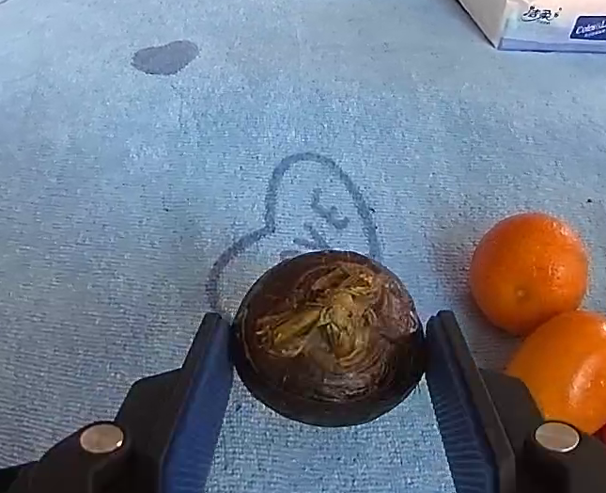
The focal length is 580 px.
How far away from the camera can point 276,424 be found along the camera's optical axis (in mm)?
157

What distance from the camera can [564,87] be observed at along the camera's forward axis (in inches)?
10.62

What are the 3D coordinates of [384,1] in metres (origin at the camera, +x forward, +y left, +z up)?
(0.313, -0.047, 0.142)

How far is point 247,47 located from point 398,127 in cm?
8.7

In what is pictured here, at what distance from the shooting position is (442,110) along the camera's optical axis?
0.25m

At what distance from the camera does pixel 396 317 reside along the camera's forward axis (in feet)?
0.38

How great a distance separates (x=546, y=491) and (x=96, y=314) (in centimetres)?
14.2

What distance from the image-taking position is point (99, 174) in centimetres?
20.8

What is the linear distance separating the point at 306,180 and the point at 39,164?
0.10m

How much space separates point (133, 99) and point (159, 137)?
28 millimetres

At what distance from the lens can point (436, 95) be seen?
25.5 cm

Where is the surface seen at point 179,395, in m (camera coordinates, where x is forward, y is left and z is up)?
(0.090, 0.020, -0.024)

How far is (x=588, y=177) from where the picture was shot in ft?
0.75

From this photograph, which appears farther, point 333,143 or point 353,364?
point 333,143

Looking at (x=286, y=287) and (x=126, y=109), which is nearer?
(x=286, y=287)

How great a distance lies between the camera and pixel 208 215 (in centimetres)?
20.2

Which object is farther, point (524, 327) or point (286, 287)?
point (524, 327)

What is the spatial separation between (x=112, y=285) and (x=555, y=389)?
0.445 ft

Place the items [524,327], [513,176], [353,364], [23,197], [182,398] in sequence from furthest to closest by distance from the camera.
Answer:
[513,176]
[23,197]
[524,327]
[353,364]
[182,398]

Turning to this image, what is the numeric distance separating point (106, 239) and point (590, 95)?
0.24 m

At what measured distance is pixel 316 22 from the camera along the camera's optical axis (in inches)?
11.41

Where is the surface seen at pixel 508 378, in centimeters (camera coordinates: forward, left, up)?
(9.3, -3.5, -2.3)

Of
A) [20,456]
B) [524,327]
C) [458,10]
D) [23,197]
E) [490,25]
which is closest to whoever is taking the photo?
[20,456]
